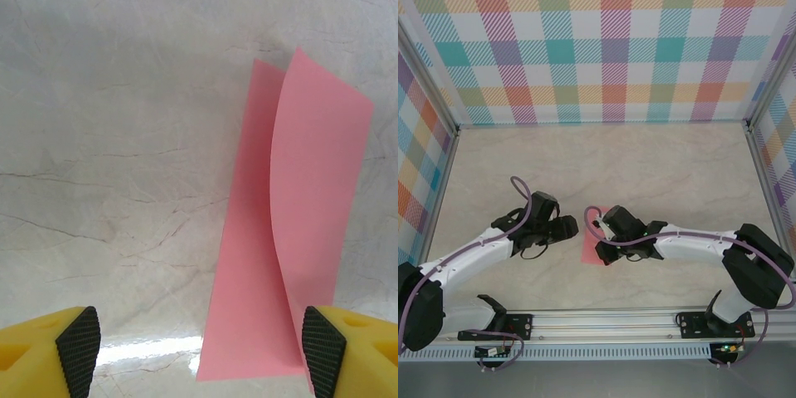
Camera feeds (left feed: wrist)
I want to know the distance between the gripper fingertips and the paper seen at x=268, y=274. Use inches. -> about 4.7 inches
